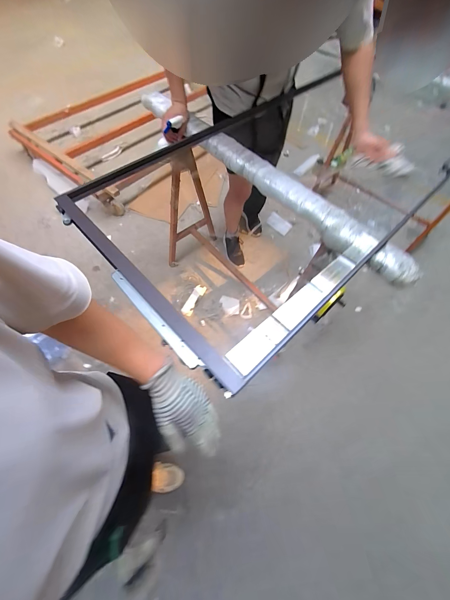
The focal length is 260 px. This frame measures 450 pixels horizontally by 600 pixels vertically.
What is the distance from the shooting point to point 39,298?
254 millimetres

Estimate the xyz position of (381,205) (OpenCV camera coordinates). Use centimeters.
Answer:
(114.3, -69.5, 190.3)

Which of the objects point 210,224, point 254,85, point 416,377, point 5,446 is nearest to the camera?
point 5,446

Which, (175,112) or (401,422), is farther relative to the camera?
(401,422)

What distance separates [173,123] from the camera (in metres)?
0.945

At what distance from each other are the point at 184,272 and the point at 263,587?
147.9 cm

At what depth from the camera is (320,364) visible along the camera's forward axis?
142.8 cm

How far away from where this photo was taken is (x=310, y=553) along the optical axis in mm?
1020

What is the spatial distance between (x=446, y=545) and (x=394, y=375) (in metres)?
0.667

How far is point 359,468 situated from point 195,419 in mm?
1139

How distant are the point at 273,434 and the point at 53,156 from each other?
7.789 feet

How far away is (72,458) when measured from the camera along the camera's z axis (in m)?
0.266

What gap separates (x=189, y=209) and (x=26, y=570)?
2.026 metres

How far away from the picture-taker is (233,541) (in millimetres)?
1090

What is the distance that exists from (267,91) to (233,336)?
1141 mm

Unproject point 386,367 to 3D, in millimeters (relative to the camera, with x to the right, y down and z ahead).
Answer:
(845, 355, 1359)

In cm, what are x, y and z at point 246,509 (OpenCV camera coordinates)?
(9.1, 88.2, 109.3)

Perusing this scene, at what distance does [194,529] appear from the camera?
1130 millimetres

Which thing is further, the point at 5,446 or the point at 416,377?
the point at 416,377

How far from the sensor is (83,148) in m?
2.103

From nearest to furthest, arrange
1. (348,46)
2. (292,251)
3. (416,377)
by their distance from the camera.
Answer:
(348,46) < (416,377) < (292,251)

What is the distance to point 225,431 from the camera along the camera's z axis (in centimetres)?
123.3
